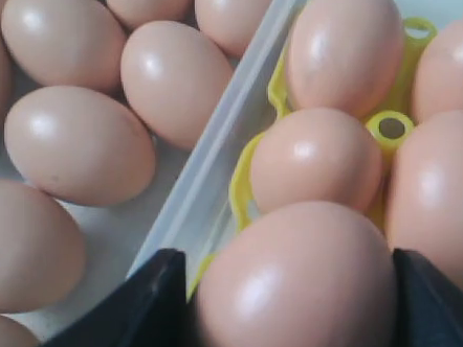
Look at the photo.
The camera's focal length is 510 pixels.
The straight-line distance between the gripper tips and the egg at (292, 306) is 0.03m.
